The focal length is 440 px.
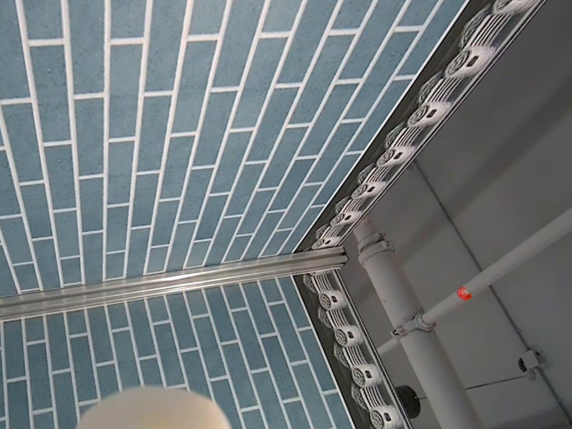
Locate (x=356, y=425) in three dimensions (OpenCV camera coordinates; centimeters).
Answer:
(12.5, 36.3, 83.8)

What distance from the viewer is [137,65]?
0.48m

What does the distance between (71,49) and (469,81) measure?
1.784 feet

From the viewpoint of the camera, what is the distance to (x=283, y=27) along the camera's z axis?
21.15 inches

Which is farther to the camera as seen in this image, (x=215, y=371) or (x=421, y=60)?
(x=215, y=371)

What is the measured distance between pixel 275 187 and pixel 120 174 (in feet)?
0.88

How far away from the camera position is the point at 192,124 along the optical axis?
0.58 m

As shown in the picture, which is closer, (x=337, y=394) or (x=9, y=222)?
(x=9, y=222)

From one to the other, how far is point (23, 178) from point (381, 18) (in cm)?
46.3

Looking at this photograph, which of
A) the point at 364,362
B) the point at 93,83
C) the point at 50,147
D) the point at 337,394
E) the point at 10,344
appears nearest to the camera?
the point at 93,83

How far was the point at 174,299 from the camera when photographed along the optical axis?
2.767 feet

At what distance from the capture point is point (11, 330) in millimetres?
685

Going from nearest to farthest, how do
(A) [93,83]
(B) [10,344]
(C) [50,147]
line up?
(A) [93,83], (C) [50,147], (B) [10,344]

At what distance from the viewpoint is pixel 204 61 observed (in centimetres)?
52.3

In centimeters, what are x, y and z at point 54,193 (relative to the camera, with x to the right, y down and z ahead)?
(-31.9, -3.3, 56.3)

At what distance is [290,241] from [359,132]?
0.27 metres

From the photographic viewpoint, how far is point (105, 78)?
0.48 m

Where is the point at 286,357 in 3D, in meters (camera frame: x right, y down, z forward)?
(-0.001, 0.261, 0.863)

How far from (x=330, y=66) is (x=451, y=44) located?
15.6 centimetres

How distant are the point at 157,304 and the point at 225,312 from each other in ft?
0.45

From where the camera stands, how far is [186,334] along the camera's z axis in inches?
31.91

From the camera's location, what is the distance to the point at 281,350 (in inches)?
34.11

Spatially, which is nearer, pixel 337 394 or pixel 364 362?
pixel 337 394
